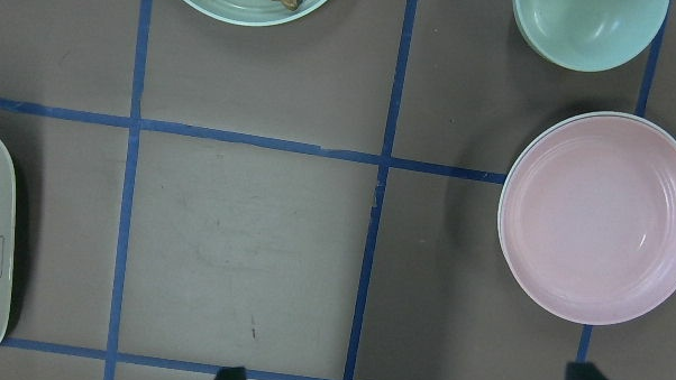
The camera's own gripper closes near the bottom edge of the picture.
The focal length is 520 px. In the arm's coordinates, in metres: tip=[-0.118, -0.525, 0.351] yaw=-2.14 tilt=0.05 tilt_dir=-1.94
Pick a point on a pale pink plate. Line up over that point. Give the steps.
Pale pink plate: at (603, 216)
Going straight down, the gripper lands at: (358, 210)
Error right in the image: about 0.247 m
Error up in the image: about -0.011 m
Image right, in the arm's axes = (cos(yaw), sin(yaw)) = (cos(-2.14), sin(-2.14)) = (-0.539, -0.842)
Image up, in the arm's axes = (-sin(yaw), cos(yaw)) = (0.842, -0.539)
Move = error right * image right + error up * image up = 0.247 * (-0.539, -0.842) + (-0.011) * (0.842, -0.539) = (-0.142, -0.202) m
Target = tip + move = (-0.118, -0.525) + (-0.142, -0.202) = (-0.260, -0.727) m
Length of the move = sqrt((-0.142)^2 + (-0.202)^2) = 0.247 m
Lined up to begin with (within 0.02 m)? 0.247 >= 0.02, so no
